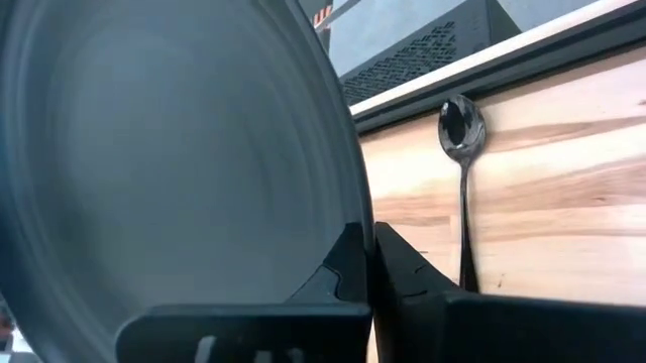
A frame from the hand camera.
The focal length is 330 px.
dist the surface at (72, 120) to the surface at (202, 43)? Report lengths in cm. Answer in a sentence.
My estimate is 8.9 centimeters.
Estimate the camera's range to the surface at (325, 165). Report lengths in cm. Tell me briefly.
Maybe 11.5 centimeters.
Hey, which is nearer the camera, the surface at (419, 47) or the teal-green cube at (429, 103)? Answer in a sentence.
I can't find the teal-green cube in this picture.
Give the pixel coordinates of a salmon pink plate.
I can't find the salmon pink plate in this picture.
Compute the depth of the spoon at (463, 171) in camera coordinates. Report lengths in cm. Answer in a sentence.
That's 26.5 centimeters.
